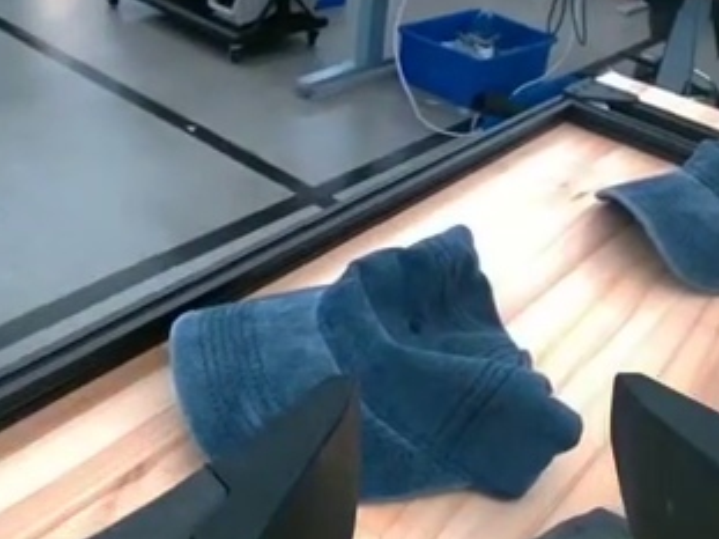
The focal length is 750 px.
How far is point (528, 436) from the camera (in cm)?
35.2
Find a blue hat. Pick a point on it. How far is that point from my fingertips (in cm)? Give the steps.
Where the fingertips would meet: at (491, 413), depth ≈ 11.0 cm
Blue hat: at (368, 362), depth ≈ 36.5 cm
Ahead = object depth - fingertip depth = 36.5 - 11.0 = 25.5 cm
Right of the fingertips ≈ -3.6 cm
Down from the fingertips ≈ 1.9 cm
Total distance = sqrt(ahead^2 + right^2 + down^2) = sqrt(25.5^2 + (-3.6)^2 + 1.9^2) = 25.8 cm
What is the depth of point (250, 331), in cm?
38.4
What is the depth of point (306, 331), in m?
0.386
